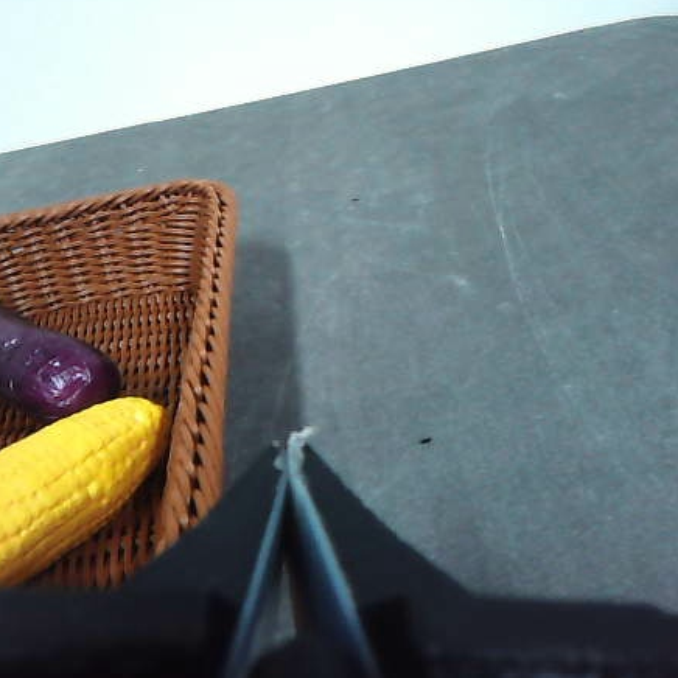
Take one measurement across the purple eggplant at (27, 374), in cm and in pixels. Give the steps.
True size ≈ 3.4 cm
Edge pixels: (14, 403), (48, 330)
Size in the image = √((48 - 14)² + (403 - 330)²) = 81 px
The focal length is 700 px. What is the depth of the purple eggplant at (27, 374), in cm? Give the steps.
Distance = focal length · true size / size in the image = 700 · 3.4 / 81 = 29.4 cm
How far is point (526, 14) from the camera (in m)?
0.69
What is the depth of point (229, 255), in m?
0.33
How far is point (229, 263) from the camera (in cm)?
32.2
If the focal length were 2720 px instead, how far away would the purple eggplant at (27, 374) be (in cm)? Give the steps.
Distance = focal length · true size / size in the image = 2720 · 3.4 / 81 = 114.2 cm
